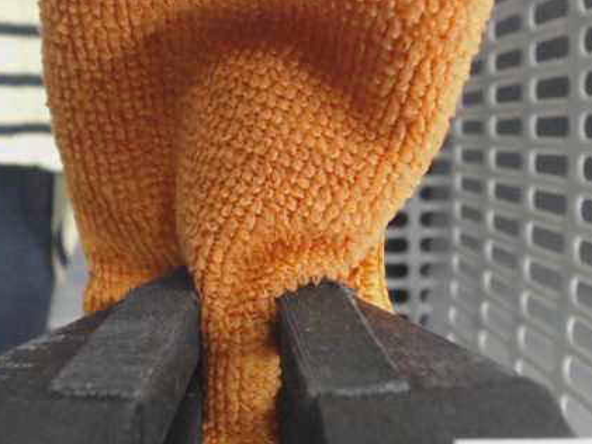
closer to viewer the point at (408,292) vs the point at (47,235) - the point at (47,235)
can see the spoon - false
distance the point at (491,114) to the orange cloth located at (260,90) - 0.309 meters
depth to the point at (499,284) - 0.431 meters
